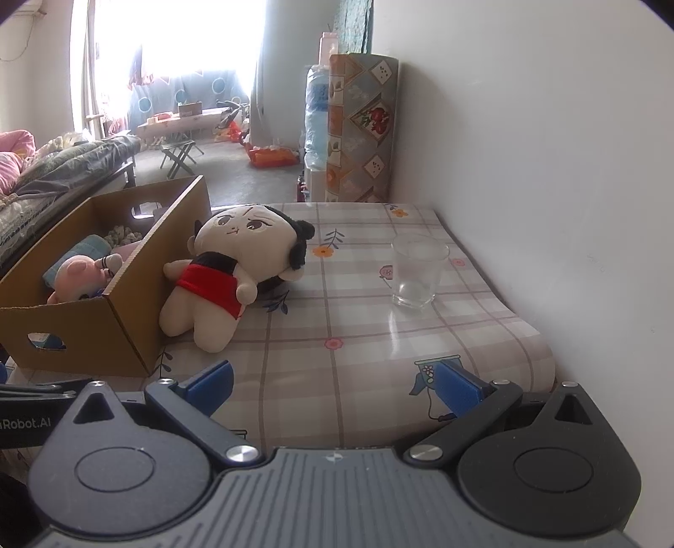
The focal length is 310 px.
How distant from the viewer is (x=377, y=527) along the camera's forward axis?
3.8 cm

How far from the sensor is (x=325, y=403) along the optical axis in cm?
27.3

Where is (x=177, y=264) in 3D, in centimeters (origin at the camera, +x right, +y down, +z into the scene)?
(-19.5, -2.7, 35.2)

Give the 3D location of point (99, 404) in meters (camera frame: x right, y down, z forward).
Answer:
(-0.067, 0.034, 0.066)

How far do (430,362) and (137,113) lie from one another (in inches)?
170.34

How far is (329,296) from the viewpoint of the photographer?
16.53 inches

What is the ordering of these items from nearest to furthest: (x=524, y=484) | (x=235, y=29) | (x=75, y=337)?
(x=524, y=484), (x=75, y=337), (x=235, y=29)

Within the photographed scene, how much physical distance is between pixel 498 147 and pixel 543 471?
502 millimetres

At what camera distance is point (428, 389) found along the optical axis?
28.4 cm

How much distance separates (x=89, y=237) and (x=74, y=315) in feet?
1.01

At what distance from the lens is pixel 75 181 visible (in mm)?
769

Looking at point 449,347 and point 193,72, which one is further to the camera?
point 193,72

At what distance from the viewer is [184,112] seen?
6.915 ft

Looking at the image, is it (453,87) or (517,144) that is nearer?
(517,144)

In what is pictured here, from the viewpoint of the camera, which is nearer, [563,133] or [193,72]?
[563,133]

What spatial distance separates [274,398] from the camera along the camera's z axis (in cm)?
27.6

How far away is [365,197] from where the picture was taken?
3.051 feet

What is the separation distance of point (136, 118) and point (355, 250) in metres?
4.09

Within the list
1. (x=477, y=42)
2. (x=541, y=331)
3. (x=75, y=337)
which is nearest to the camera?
(x=75, y=337)

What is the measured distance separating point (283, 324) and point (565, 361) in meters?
0.35

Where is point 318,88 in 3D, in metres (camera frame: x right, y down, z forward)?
(-0.066, -0.699, 0.961)

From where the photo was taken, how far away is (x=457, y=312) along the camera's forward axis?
15.45 inches

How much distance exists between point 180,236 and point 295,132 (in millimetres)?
2294
